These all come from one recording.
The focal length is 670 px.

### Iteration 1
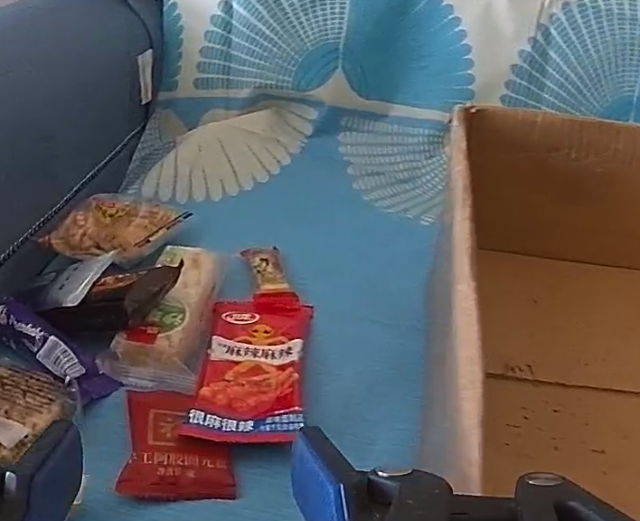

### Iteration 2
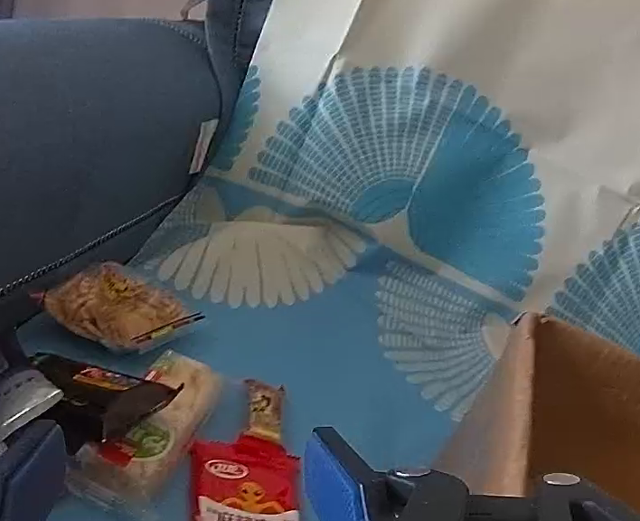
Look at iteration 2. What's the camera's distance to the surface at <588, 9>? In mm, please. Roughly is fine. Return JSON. {"estimate_mm": 573}
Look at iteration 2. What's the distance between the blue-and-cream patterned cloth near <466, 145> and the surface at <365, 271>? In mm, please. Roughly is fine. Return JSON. {"estimate_mm": 143}

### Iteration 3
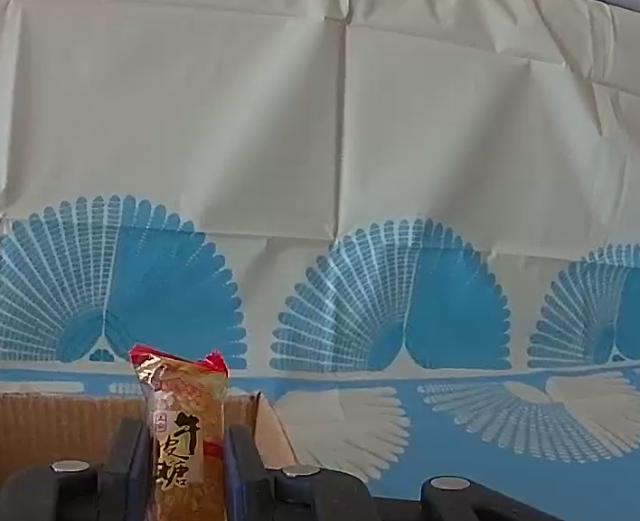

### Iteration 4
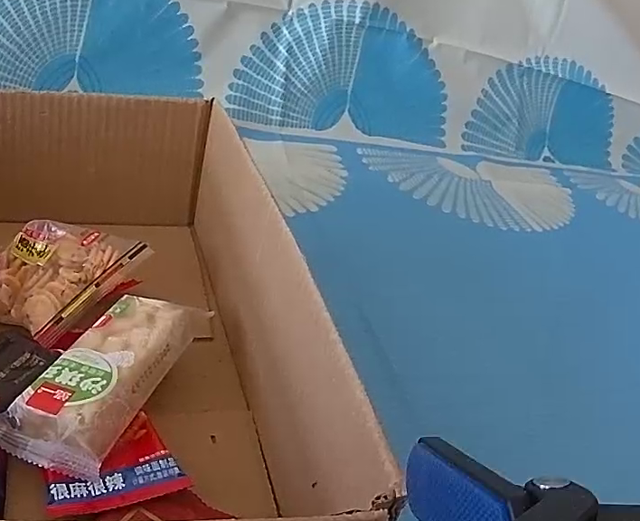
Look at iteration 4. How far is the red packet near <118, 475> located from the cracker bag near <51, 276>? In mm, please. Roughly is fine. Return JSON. {"estimate_mm": 134}
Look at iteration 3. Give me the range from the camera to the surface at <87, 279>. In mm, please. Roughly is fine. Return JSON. {"estimate_mm": 580}
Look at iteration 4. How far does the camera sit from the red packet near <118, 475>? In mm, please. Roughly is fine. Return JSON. {"estimate_mm": 276}
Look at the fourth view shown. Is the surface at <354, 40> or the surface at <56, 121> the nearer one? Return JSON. {"estimate": "surface at <56, 121>"}
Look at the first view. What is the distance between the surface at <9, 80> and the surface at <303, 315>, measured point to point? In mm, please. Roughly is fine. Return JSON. {"estimate_mm": 267}
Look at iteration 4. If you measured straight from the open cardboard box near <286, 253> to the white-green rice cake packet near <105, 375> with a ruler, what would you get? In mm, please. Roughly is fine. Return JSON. {"estimate_mm": 99}
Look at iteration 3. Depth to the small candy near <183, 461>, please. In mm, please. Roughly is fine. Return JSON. {"estimate_mm": 122}
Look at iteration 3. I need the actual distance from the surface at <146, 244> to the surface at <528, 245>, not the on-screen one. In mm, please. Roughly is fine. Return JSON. {"estimate_mm": 415}
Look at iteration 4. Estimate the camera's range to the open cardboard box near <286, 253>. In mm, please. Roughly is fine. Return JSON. {"estimate_mm": 311}
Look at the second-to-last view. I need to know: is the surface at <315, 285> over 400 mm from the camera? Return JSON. {"estimate": true}
